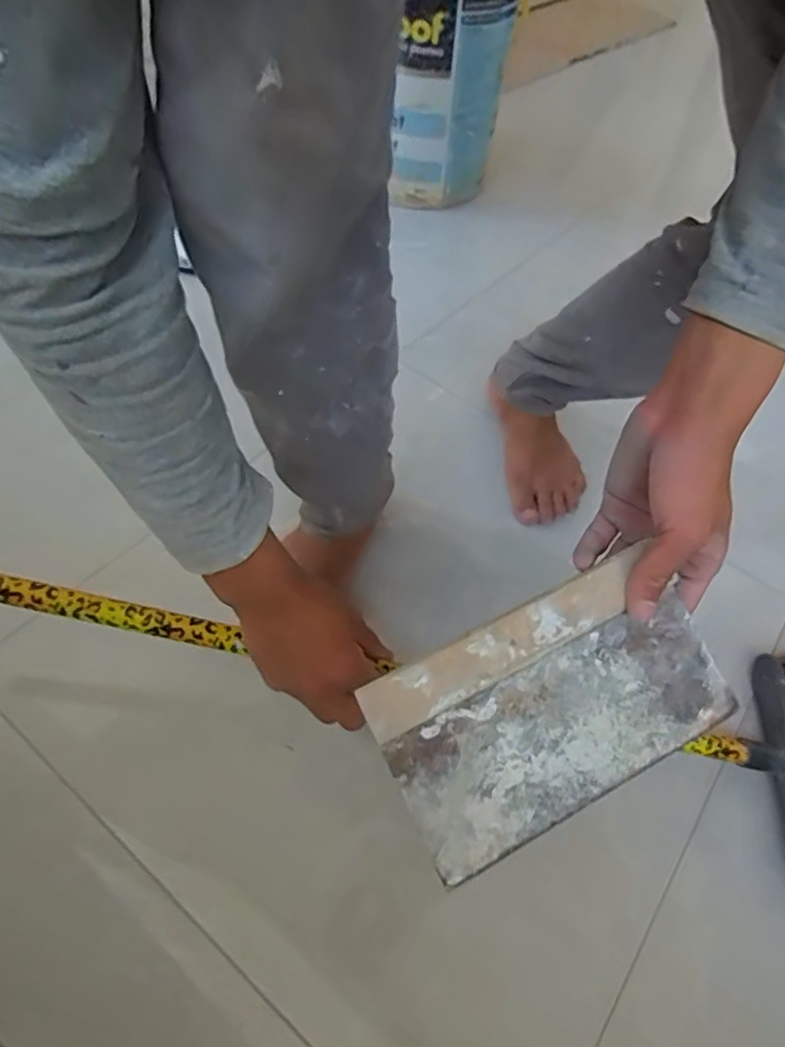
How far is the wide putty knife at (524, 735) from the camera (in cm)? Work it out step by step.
Edges: (401, 790), (698, 634)
Actual size across the line of sight ≈ 19.0 cm
Apparent size = √((698 − 401)² + (790 − 634)²) = 335 px
Focal length ≈ 600 px
Depth = focal length × actual size / apparent size = 600 × 19.0 / 335 = 34.0 cm
